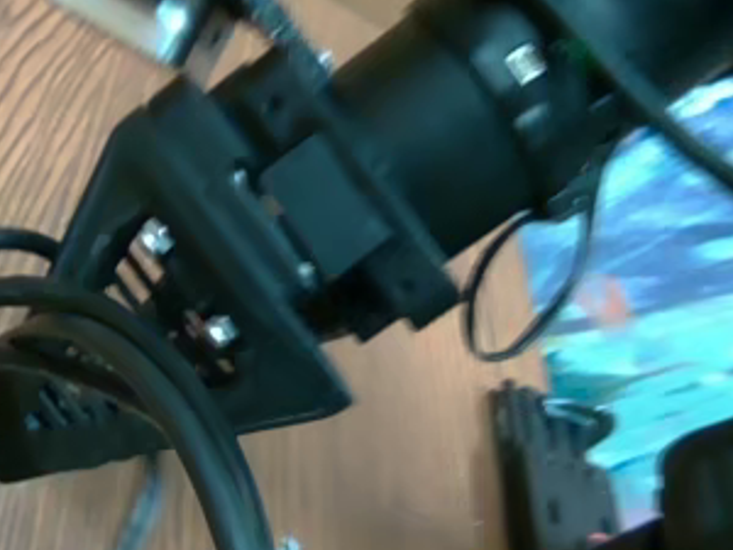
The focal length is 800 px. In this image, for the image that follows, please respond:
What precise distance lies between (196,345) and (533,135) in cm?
8.9

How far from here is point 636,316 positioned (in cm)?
110.1

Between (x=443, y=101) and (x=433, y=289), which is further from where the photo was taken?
(x=443, y=101)

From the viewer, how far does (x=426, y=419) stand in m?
0.48

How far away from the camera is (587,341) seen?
1.13m

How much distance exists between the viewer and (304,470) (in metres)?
0.40

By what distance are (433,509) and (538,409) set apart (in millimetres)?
110

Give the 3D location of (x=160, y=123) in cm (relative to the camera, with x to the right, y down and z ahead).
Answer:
(-3.7, -2.7, 14.0)

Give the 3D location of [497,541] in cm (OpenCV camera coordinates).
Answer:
(7.3, 15.1, 45.1)

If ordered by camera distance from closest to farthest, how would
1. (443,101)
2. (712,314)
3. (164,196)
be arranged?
(164,196)
(443,101)
(712,314)

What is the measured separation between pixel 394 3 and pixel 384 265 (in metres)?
0.65

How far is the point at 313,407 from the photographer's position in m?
0.14

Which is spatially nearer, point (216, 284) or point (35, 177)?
point (216, 284)

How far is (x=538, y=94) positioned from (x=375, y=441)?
29.4 centimetres

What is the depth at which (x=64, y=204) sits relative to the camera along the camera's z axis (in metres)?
0.42

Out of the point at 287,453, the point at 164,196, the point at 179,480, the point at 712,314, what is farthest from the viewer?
the point at 712,314

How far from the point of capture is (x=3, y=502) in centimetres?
30.3

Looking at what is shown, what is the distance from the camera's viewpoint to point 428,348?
1.708 feet

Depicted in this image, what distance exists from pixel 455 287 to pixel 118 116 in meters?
0.38

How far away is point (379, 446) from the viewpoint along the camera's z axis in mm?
444

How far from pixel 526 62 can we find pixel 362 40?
585mm

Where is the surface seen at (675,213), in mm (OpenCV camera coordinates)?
(356, -69, 977)

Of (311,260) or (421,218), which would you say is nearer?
(311,260)
